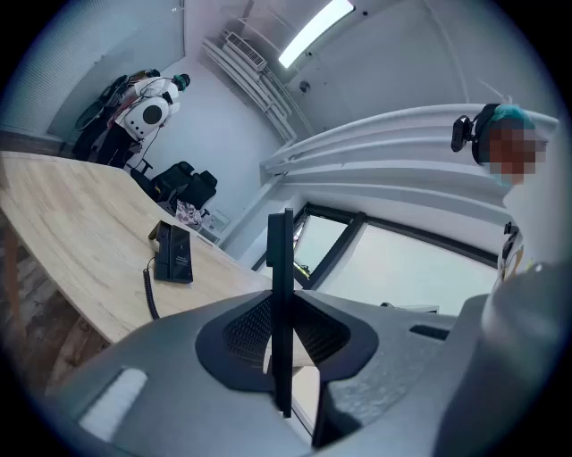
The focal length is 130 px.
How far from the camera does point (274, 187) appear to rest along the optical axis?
253.6 centimetres

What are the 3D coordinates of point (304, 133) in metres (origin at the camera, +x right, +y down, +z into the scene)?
(0.399, -1.993, 2.544)

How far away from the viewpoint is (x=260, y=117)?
241.6 centimetres

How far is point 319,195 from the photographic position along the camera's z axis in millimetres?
1679

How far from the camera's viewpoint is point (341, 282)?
113.6 centimetres

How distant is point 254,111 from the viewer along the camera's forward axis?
2314 millimetres

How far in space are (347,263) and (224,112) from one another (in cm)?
325.8

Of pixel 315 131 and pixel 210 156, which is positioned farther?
pixel 315 131

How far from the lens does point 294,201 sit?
77.82 inches

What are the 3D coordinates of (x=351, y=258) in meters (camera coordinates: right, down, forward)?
(0.631, 0.306, 1.201)

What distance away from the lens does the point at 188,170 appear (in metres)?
1.865

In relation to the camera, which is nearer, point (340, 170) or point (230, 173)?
point (340, 170)

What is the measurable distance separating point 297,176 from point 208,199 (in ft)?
5.449

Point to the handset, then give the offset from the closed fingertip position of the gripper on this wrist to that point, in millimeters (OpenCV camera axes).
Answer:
(164, 253), offset (-369, 29, 208)

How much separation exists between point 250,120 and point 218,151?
966mm

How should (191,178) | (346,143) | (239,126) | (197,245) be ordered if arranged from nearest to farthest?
(197,245) → (346,143) → (191,178) → (239,126)

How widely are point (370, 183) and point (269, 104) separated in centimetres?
228.6

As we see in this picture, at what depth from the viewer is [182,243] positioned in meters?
0.395
